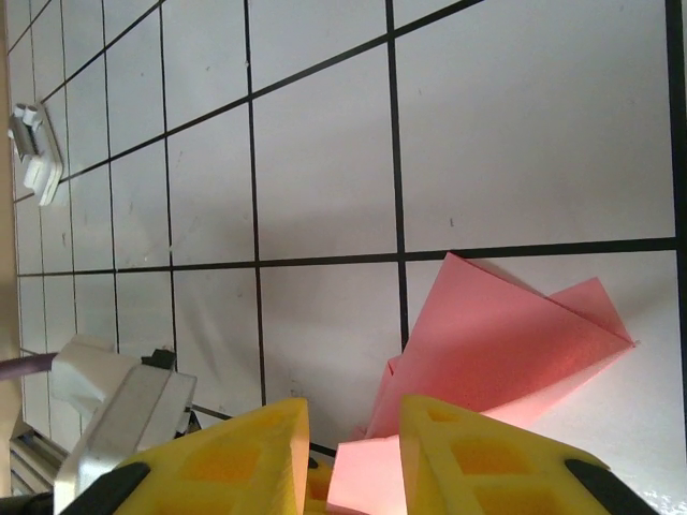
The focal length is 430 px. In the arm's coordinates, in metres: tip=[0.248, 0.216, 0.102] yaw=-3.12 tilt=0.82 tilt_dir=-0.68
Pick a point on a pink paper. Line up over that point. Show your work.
Pink paper: pixel (497, 349)
Going straight down, the gripper lands at: (501, 354)
Offset right in the image ≈ -0.001 m
Offset up in the image ≈ 0.002 m
Image right, in the arm's axes = (cos(yaw), sin(yaw)) = (cos(-3.12), sin(-3.12)) = (-1.000, -0.022)
Image up, in the arm's axes = (-sin(yaw), cos(yaw)) = (0.022, -1.000)
Move = offset right · image right + offset up · image up = -0.001 · (-1.000, -0.022) + 0.002 · (0.022, -1.000) = (0.001, -0.002) m
Target = tip + move = (0.248, 0.216) + (0.001, -0.002) = (0.249, 0.214) m
Distance to move = √(0.001² + (-0.002)²) = 0.002 m
Lined up already (within 0.02 m)? 0.002 < 0.02, so yes
